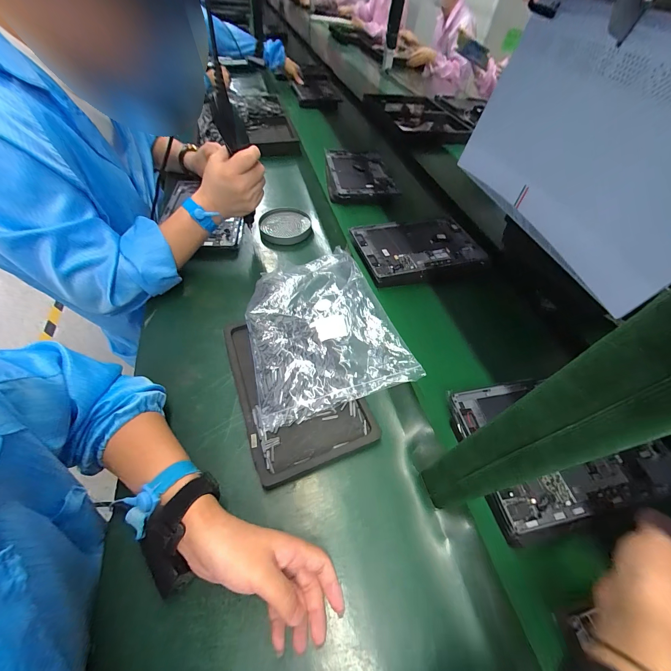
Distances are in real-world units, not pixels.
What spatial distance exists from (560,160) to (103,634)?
0.832 meters

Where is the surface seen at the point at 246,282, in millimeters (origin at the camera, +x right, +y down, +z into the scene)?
(-170, -101, 557)

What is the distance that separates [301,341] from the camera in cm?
43.7

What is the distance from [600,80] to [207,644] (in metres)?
0.797

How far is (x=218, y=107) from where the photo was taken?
1.372 feet

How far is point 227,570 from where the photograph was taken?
23.2 cm

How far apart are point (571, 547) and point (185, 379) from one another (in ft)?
1.727

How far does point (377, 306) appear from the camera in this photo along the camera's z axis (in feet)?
1.569

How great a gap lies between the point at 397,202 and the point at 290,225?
282 mm

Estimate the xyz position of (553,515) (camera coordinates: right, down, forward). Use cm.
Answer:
(24.7, 20.3, 32.9)

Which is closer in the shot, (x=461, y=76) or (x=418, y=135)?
(x=418, y=135)

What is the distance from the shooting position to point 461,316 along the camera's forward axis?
594 millimetres

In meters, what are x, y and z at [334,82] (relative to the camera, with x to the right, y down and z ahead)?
(-0.004, -0.965, 1.112)

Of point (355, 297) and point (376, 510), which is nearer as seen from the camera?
point (376, 510)

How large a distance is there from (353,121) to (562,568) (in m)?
1.379

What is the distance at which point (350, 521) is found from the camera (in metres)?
0.327

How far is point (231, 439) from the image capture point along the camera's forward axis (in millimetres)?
377

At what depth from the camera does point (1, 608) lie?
16.1 centimetres

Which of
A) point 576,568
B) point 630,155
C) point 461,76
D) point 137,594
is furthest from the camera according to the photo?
point 461,76

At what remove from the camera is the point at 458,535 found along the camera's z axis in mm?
317

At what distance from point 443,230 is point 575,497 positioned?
537mm

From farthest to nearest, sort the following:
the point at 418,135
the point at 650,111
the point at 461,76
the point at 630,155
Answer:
the point at 461,76 → the point at 418,135 → the point at 630,155 → the point at 650,111

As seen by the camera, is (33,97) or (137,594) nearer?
(137,594)
